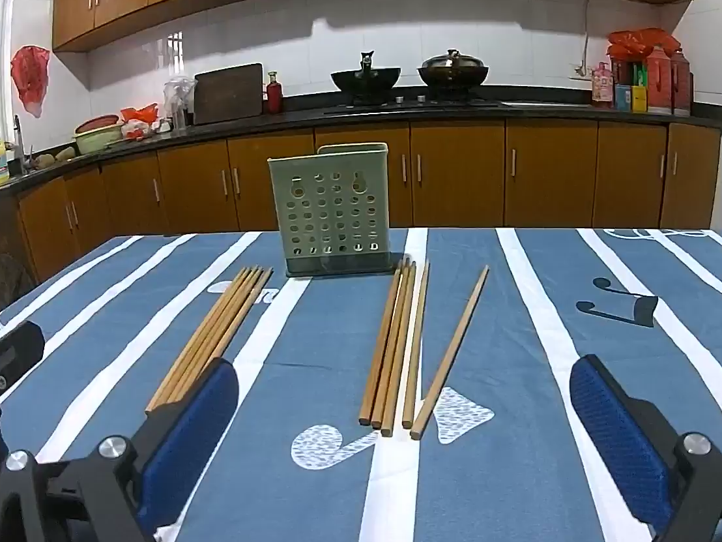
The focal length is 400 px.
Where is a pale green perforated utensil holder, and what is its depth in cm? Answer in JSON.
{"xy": [333, 194], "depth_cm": 43.0}
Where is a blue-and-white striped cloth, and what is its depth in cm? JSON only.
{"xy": [489, 530], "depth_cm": 16.7}
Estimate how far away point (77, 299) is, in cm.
40.7
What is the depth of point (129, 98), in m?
1.913
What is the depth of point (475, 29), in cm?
183.4
